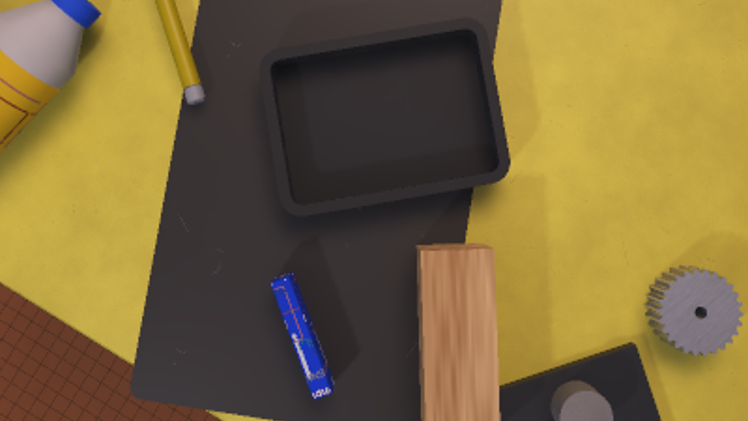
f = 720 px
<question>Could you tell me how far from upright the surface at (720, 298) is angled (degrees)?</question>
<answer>about 90°</answer>
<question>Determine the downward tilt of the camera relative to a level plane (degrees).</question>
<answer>about 88°</answer>
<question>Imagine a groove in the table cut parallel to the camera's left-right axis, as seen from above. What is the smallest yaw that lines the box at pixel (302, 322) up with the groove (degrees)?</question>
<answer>about 69°</answer>
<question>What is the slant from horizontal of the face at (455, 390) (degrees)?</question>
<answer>about 0°</answer>
